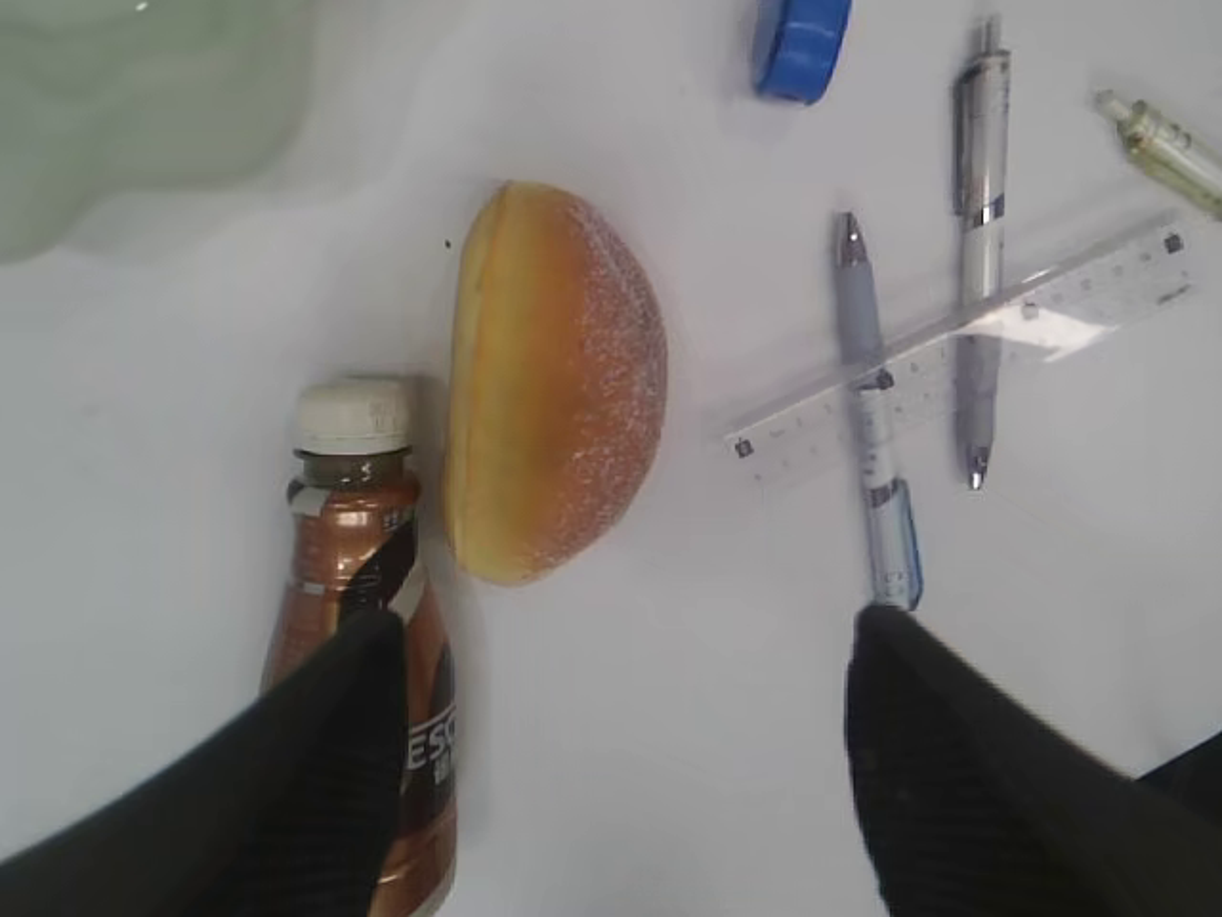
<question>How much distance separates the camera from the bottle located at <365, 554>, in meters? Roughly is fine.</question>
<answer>0.26 meters.</answer>
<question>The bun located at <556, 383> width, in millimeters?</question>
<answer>59 millimeters.</answer>
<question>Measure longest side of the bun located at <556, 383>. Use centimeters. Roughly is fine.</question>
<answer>11 centimeters.</answer>
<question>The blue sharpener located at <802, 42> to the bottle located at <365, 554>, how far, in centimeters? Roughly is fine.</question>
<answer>19 centimeters.</answer>
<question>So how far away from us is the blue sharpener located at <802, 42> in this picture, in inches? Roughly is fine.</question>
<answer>10 inches.</answer>
